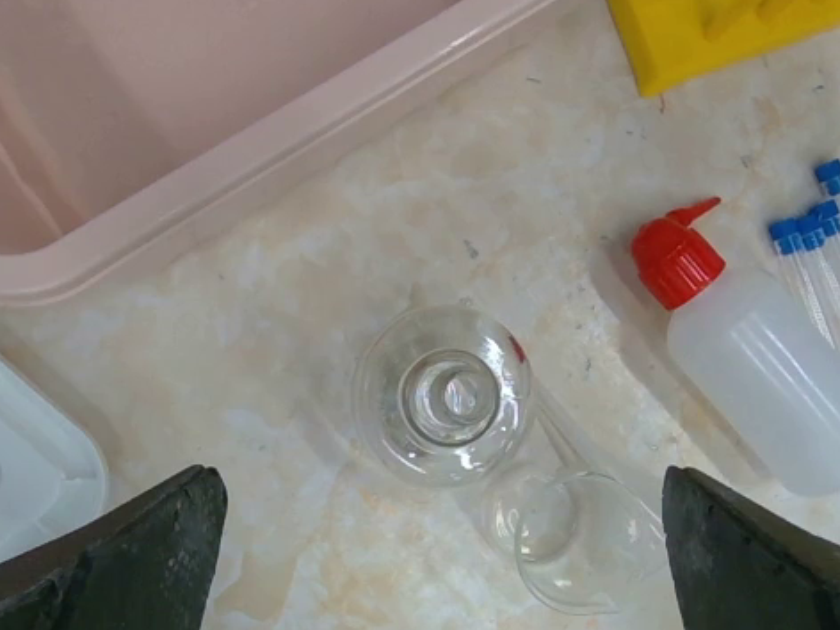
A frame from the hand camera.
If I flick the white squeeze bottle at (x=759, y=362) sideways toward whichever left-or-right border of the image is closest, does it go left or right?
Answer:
right
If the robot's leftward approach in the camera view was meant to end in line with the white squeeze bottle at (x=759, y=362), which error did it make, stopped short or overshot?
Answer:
overshot
